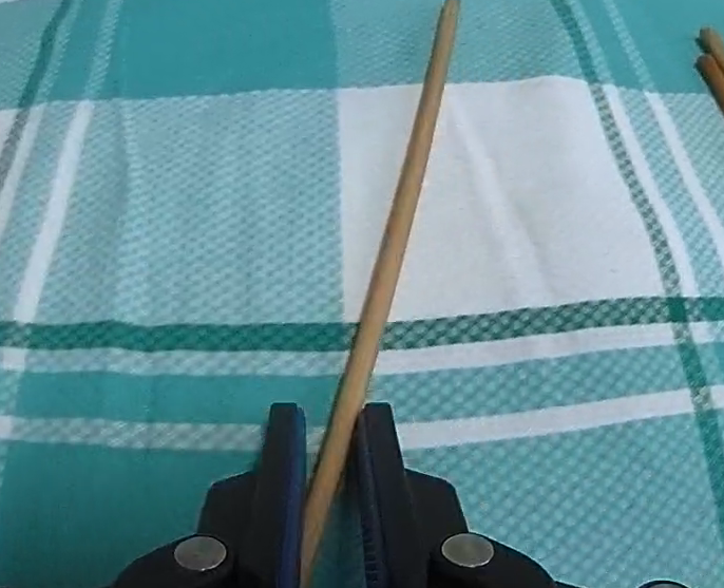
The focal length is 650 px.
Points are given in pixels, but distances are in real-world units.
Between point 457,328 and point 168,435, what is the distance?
0.213ft

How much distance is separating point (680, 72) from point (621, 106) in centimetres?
3.5

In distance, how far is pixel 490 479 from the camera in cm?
12.3

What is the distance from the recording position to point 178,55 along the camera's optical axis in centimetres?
18.7

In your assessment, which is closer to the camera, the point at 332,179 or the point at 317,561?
the point at 317,561

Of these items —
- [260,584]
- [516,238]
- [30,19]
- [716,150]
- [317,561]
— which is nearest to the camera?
[260,584]

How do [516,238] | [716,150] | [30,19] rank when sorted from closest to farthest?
[516,238] → [716,150] → [30,19]

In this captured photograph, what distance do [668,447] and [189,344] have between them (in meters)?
0.10

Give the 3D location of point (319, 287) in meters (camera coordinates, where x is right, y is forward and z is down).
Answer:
(-0.009, 0.145, -0.001)

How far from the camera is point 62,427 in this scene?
0.412 ft

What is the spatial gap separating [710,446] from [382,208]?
0.10 m

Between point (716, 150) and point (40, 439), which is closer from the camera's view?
point (40, 439)

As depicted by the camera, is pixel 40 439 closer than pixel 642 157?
Yes

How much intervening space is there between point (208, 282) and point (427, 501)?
78 millimetres

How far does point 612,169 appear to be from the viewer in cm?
16.5

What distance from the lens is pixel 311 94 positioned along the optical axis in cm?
17.8

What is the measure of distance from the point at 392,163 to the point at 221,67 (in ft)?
0.21

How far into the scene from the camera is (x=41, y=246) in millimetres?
149

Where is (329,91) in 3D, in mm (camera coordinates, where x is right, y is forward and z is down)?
(-9, 178, -57)

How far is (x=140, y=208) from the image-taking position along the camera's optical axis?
155mm

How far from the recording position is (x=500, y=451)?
126 millimetres

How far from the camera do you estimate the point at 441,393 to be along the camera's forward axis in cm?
13.3

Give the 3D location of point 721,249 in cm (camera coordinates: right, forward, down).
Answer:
(9.4, 15.2, -1.1)
